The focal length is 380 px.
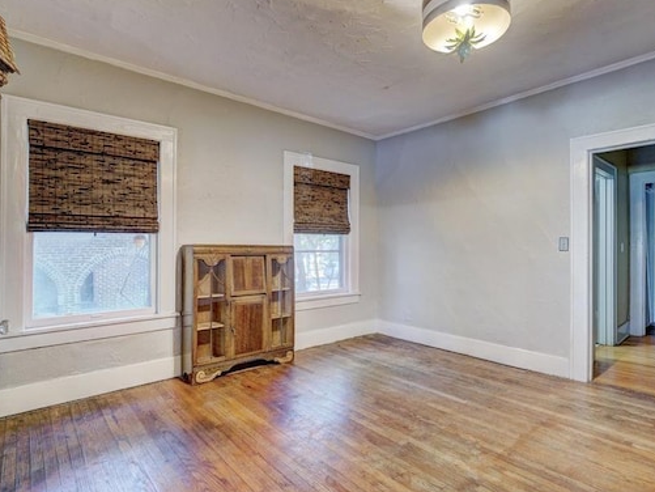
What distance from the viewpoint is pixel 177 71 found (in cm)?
320

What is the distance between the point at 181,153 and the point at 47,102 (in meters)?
0.97

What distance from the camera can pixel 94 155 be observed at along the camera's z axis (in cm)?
296

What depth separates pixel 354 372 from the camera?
3.49m

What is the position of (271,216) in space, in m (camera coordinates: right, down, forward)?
(-0.59, -0.31, 4.03)

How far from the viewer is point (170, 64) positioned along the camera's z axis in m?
3.08

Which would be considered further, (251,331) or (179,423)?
(251,331)

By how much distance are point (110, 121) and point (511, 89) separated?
347 cm

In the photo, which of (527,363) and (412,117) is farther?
(412,117)

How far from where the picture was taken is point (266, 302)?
367 centimetres

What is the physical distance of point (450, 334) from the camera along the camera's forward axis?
4151 millimetres

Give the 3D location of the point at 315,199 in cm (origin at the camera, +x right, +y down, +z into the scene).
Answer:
(-13, -54, 441)

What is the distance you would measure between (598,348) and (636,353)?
344mm

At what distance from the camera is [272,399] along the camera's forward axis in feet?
9.55

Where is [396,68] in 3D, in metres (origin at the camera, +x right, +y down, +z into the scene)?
(0.57, -1.44, 3.05)

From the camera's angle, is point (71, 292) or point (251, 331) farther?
point (251, 331)

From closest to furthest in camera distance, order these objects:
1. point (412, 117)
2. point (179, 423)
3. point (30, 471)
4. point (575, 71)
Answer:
point (30, 471) < point (179, 423) < point (575, 71) < point (412, 117)

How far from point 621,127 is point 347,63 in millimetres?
2253

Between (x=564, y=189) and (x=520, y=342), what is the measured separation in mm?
1482

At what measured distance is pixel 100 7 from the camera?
2.36m

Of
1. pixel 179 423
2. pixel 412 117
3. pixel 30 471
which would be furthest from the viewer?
pixel 412 117

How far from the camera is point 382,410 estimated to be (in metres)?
2.70

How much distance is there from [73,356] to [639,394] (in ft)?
14.5
